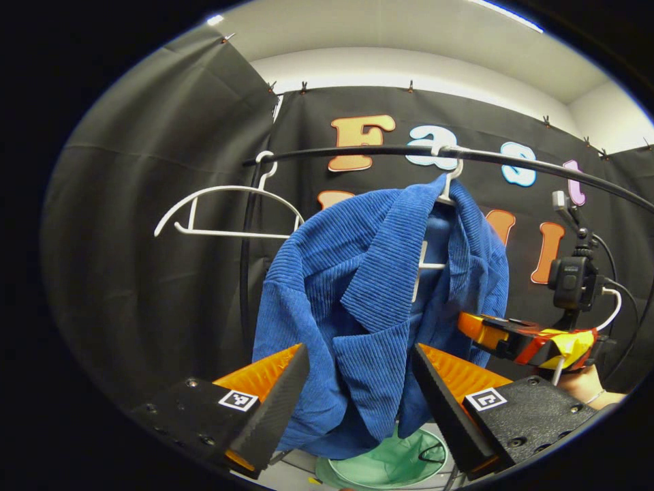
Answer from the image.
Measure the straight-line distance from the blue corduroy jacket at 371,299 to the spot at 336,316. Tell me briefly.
Somewhere around 2.0in.
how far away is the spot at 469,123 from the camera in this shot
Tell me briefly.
28.0in or so.
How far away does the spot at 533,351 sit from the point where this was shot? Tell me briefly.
3.4in.
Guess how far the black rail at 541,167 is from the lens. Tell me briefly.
Around 6.8in.
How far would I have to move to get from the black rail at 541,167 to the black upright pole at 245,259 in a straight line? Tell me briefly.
21.6in
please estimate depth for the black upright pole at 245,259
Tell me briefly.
About 16.8in.
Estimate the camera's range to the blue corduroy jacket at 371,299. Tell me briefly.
Approximately 7.3in.
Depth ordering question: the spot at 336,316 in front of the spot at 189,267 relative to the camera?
Yep
